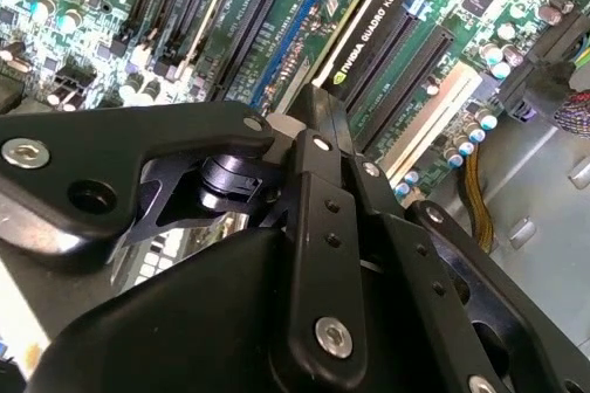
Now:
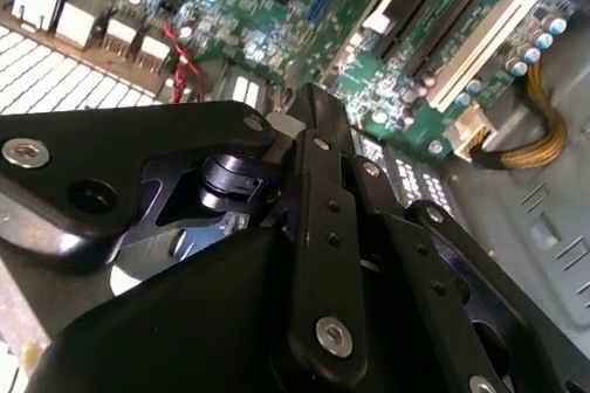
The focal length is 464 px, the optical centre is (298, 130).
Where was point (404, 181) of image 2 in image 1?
hidden
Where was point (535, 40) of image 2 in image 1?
[469, 134]
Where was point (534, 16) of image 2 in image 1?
[467, 111]
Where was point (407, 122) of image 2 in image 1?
hidden
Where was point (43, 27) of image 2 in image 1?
out of view
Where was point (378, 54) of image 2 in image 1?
hidden
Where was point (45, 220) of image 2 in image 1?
on the gripper
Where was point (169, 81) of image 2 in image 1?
hidden
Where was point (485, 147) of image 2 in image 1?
hidden
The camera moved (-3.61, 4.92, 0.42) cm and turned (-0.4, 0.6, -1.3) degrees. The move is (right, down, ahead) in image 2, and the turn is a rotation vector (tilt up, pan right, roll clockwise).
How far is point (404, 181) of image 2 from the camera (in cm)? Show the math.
Same point in image 1: hidden, so can't triangulate
Estimated depth: about 25.0 cm
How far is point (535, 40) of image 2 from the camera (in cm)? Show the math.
Same point in image 1: (469, 134)
Lens distortion: small
Without the rotation = (469, 134) rotated by (0.4, -0.6, 1.3) degrees = (463, 135)
Disparity in y = 135 - 40 = 95 px
Pixels from centre = 135 - 130 = 5 px
Depth = (focal length * move down - pixels from centre * move ahead) / disparity = (464 * 4.92 - 5 * 0.42) / 95 = (2282.88 - 2.1) / 95 = 2280.78 / 95 = 24.0 cm
